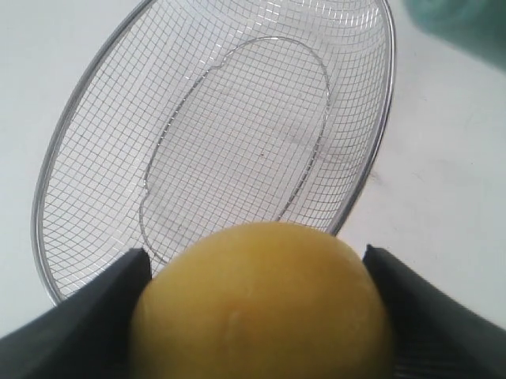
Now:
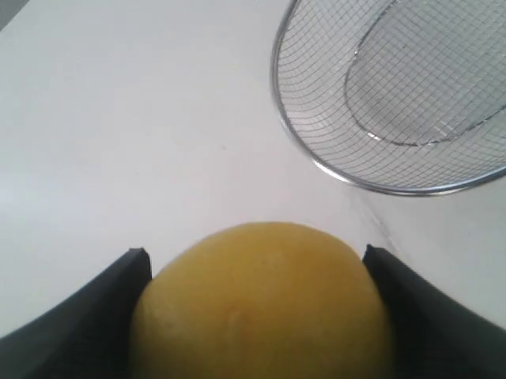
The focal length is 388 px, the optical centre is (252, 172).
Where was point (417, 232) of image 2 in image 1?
hidden
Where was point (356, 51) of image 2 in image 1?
[145, 183]
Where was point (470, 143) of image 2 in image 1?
hidden
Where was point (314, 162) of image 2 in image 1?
hidden
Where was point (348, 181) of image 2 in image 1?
hidden
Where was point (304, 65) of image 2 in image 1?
[85, 219]
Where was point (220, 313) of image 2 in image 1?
moved
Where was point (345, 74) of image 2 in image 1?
[140, 209]
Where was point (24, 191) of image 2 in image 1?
out of view
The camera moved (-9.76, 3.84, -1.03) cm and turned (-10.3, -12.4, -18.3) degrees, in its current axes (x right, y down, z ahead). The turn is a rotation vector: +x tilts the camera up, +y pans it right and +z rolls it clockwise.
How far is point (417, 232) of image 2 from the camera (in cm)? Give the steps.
Same point in image 1: hidden, so can't triangulate
Estimated depth ~ 29.5 cm
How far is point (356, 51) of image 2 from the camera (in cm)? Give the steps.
Same point in image 1: (145, 183)
Lens distortion: small
Corrected for the turn = (145, 183) rotated by (10.3, 12.4, 18.3) degrees = (242, 94)
Parallax in x = 242 - 356 = -114 px
Pixels from centre = 242 - 252 = -10 px
Depth = (focal length * move right - pixels from centre * move ahead) / parallax = (388 * (-9.76) - (-10) * (-1.03)) / (-114) = (-3786.88 - 10.3) / (-114) = -3797.18 / (-114) = 33.3 cm
